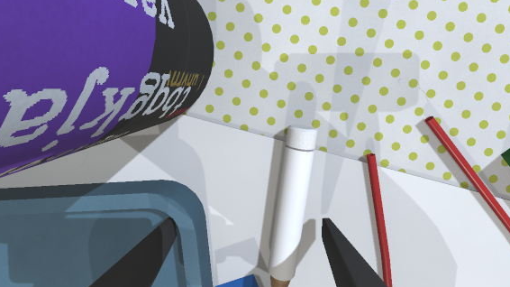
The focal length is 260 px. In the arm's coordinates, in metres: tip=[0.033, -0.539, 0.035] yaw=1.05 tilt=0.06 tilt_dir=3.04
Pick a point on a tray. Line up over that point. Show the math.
Tray: at (81, 248)
Where the gripper would land: (249, 219)
Offset right in the image ≈ -0.093 m
Offset up in the image ≈ -0.017 m
Image right, in the arm's axes = (cos(yaw), sin(yaw)) = (cos(1.05), sin(1.05)) = (0.498, 0.867)
Image up, in the arm's axes = (-sin(yaw), cos(yaw)) = (-0.867, 0.498)
Move = offset right × image right + offset up × image up = -0.093 × (0.498, 0.867) + (-0.017) × (-0.867, 0.498) = (-0.032, -0.089) m
Goal = tip + move = (0.033, -0.539) + (-0.032, -0.089) = (0.001, -0.628) m
Length of the move = √((-0.032)² + (-0.089)²) = 0.095 m
Lined up already (within 0.02 m)? 0.095 ≥ 0.02, so no
